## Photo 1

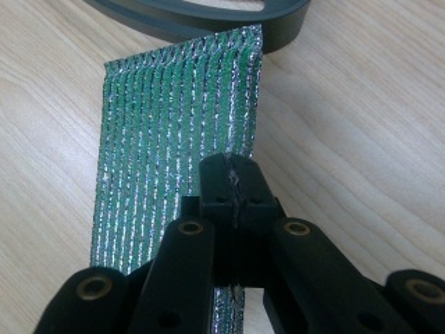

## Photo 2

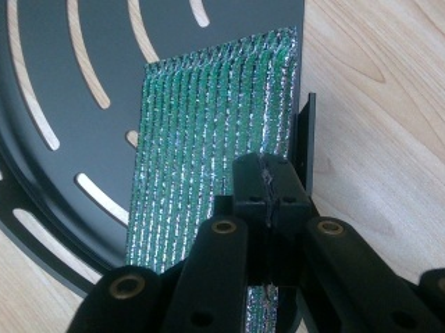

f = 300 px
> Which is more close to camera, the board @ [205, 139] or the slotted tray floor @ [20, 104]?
The board.
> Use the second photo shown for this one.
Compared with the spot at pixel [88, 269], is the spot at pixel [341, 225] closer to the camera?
Yes.
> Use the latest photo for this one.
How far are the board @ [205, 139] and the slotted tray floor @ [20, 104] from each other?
13.4 cm.
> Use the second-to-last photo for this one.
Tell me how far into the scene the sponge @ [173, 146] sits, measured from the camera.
13.4 cm.
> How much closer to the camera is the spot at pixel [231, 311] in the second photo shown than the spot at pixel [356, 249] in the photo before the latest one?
13.0 cm.
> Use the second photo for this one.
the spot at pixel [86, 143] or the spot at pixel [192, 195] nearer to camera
The spot at pixel [192, 195].
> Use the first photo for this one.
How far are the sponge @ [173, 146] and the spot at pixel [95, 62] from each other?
9.9 cm.
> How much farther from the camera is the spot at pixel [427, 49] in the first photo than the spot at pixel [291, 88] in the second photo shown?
7.5 cm.
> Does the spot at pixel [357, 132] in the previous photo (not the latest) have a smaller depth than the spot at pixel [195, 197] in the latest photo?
No.
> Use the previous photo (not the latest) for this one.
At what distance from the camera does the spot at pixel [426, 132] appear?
18.1 cm.
